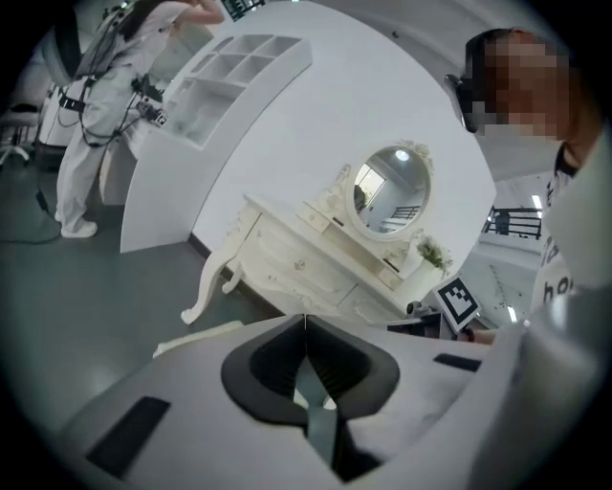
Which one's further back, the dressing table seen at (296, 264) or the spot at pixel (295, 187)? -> Of the dressing table seen at (296, 264) and the spot at pixel (295, 187), the more remote from the camera is the spot at pixel (295, 187).
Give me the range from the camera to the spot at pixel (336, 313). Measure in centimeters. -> From the viewpoint of this photo, the spot at pixel (336, 313) is 49.5 centimeters away.
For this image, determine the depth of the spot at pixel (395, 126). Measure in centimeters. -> The camera is separated from the spot at pixel (395, 126) by 68.7 centimeters.
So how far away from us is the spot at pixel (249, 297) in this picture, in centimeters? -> From the lens, the spot at pixel (249, 297) is about 104.4 centimeters away.
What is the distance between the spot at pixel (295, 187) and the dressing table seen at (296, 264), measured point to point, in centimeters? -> The spot at pixel (295, 187) and the dressing table seen at (296, 264) sit about 57.2 centimeters from each other.
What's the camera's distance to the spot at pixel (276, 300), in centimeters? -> The spot at pixel (276, 300) sits 103.9 centimeters from the camera.
